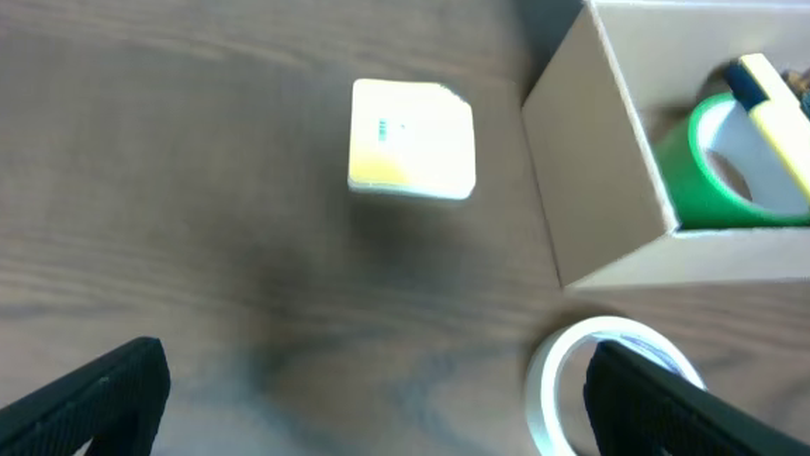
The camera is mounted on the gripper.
Would a small rightward shift of the gripper, as seen by the wrist camera, take it away from or toward the green roll near (737, 173)?
toward

If someone wants the gripper to touch the green roll near (737, 173), which way, right or left, should they move it in the camera's view?
right

